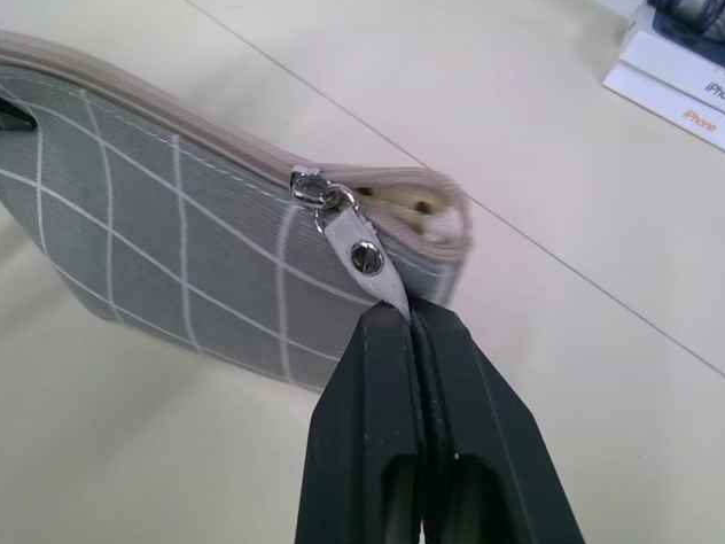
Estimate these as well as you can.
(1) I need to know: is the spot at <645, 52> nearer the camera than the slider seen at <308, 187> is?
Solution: no
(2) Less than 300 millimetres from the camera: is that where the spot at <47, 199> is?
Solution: yes
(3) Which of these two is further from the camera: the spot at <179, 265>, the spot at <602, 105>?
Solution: the spot at <602, 105>
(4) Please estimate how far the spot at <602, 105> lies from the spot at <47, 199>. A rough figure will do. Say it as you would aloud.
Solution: four hundred thirty-nine millimetres
